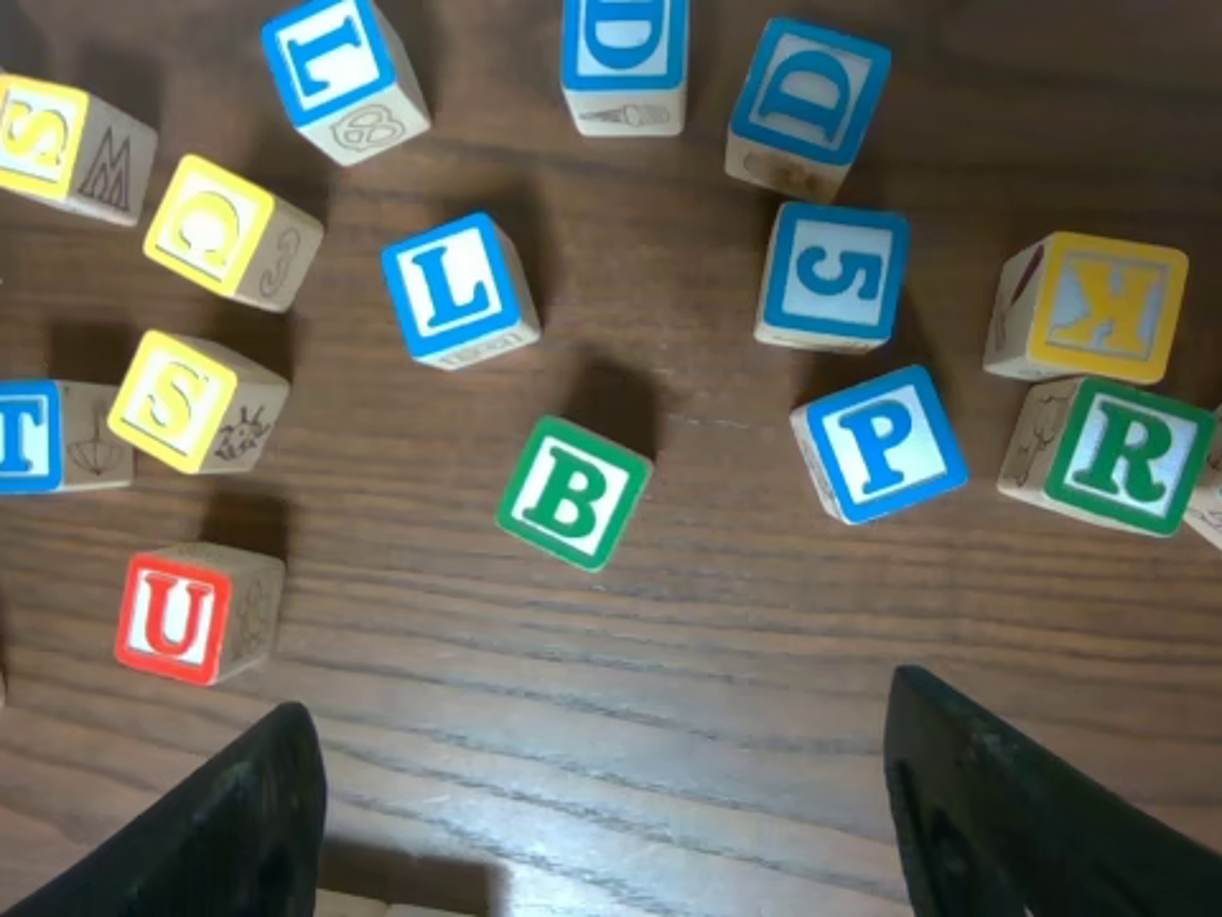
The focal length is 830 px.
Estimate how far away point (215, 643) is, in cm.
21.7
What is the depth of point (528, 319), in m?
0.218
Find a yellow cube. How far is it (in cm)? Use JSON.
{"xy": [197, 406], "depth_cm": 21.8}
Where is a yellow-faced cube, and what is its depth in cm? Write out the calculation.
Position in the image: (1090, 291)
Opposite edges: (1077, 373), (1097, 237)
Size in pixels = sqrt((1097 - 1077)^2 + (373 - 237)^2) = 137 px
True size ≈ 3.1 cm
Distance = focal length * true size / size in pixels = 830 * 3.1 / 137 = 18.8 cm
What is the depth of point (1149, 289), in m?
0.184
